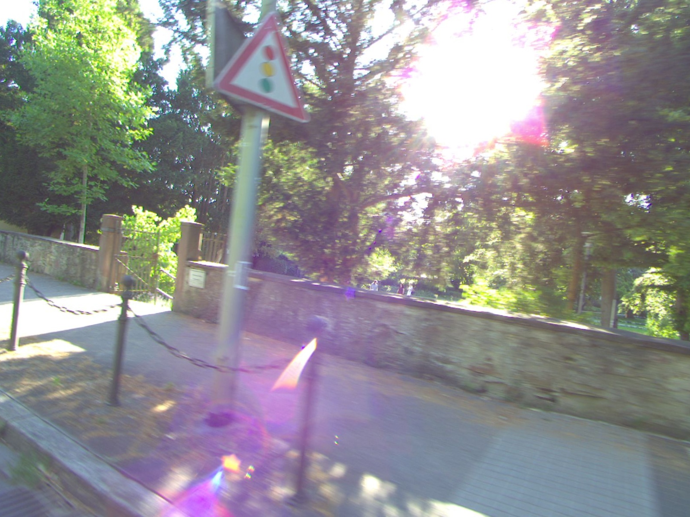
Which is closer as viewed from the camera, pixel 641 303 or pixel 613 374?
pixel 613 374

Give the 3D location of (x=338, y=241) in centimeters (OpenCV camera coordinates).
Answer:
(-11, -29, 766)

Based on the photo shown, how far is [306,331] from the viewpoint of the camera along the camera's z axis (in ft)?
20.1

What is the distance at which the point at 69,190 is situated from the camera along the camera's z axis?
15.0m

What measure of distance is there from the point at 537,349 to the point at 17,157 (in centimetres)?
2098

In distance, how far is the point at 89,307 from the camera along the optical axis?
746 centimetres

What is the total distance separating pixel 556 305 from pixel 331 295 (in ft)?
10.2

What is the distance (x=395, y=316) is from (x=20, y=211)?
19.9m

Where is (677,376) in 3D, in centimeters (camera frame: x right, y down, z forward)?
(304, 104, 379)

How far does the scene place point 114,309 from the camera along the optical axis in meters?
7.56

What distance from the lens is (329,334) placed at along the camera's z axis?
5.92 m

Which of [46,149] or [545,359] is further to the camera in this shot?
[46,149]

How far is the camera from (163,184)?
22.0m

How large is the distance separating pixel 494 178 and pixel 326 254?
3457 mm

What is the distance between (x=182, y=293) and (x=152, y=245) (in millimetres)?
5548

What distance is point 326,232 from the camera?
7.63 metres

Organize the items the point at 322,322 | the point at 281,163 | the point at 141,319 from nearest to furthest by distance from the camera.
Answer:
the point at 322,322 → the point at 141,319 → the point at 281,163

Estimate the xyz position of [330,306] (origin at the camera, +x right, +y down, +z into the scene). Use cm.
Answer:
(-21, 65, 593)

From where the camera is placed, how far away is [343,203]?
781 centimetres

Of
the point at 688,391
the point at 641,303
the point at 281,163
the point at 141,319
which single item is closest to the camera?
the point at 688,391

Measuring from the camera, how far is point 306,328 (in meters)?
6.15

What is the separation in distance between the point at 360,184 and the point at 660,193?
13.8 feet

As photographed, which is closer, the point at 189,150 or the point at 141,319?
the point at 141,319
